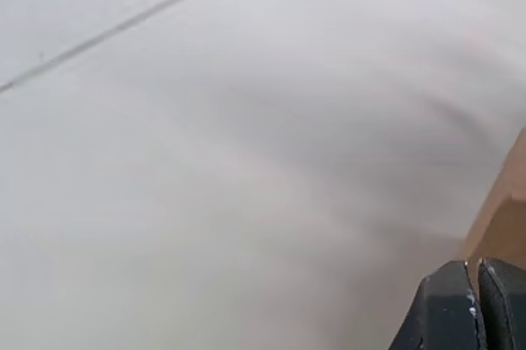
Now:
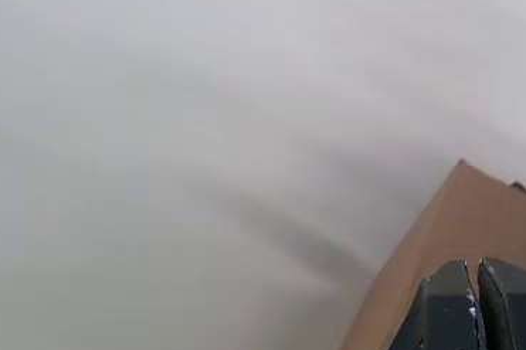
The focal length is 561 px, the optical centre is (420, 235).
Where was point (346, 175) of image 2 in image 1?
[449, 161]
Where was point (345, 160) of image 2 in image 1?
[447, 149]
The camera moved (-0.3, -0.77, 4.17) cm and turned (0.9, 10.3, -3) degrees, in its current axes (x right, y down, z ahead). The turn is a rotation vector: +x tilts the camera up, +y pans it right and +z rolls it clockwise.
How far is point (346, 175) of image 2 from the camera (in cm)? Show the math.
In image 1: (449, 161)
Lens distortion: small
With the camera's turn undone = (449, 161) rotated by (-0.9, -10.3, 3) degrees = (351, 169)
Parallax in y = 169 − 175 = -6 px, too small to triangulate
Estimated depth ≈ 23.1 cm
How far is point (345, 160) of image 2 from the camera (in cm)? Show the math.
In image 1: (447, 149)
Lens distortion: small
With the camera's turn undone = (447, 149) rotated by (-0.9, -10.3, 3) degrees = (350, 156)
Parallax in x = 350 − 345 = 5 px, too small to triangulate
Estimated depth ≈ 23.5 cm
